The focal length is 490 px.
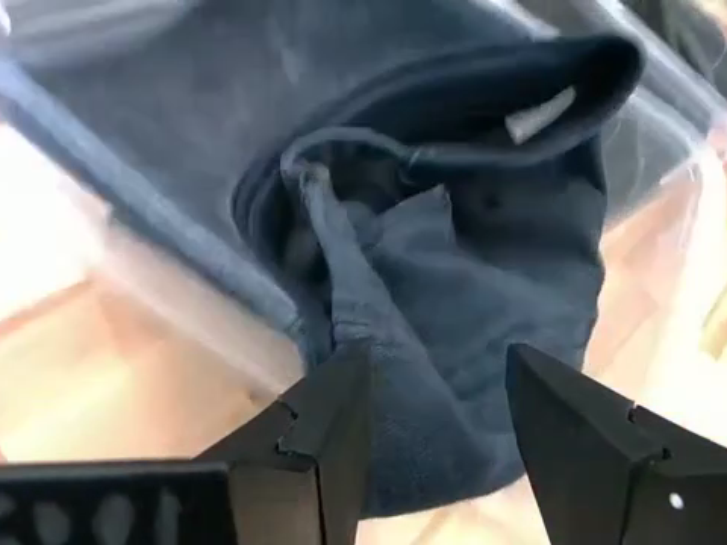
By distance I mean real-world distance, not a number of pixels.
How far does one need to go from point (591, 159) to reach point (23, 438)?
277 mm

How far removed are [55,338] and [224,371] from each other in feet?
0.269

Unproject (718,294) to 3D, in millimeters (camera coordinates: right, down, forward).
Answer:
(290, 18, 376)

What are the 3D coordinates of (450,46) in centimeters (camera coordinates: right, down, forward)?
(3.5, -9.0, 19.2)

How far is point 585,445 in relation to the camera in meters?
0.069

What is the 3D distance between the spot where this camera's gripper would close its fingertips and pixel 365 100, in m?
0.123

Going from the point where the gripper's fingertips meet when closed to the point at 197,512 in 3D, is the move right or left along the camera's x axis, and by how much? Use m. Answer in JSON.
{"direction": "left", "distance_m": 0.030}

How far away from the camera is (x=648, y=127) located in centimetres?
21.3

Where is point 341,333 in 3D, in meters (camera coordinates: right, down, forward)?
(-0.006, 0.017, 0.134)

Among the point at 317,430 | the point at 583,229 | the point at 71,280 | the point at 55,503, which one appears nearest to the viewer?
the point at 55,503

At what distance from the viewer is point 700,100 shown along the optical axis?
218 millimetres

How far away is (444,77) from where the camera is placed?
0.189 metres

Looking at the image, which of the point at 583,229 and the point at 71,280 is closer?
the point at 583,229

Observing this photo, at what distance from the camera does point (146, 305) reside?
268 millimetres

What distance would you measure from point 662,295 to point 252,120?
330mm

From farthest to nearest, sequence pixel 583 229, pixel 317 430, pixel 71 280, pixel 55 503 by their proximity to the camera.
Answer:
pixel 71 280, pixel 583 229, pixel 317 430, pixel 55 503

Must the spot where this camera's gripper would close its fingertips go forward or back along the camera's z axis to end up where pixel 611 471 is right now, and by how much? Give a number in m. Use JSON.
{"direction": "back", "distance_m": 0.045}

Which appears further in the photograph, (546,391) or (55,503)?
(546,391)

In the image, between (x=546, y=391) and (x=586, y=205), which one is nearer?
(x=546, y=391)

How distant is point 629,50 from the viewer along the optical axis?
0.556 feet

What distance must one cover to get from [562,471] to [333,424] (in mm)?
39

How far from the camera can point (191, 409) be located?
0.250 meters

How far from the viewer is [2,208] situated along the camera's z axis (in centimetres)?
27.4

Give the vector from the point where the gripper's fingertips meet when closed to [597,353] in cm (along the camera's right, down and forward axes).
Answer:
(14.2, 3.6, 21.5)

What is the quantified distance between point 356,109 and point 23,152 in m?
0.214

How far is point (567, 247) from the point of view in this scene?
193 millimetres

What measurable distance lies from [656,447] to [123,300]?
0.264 meters
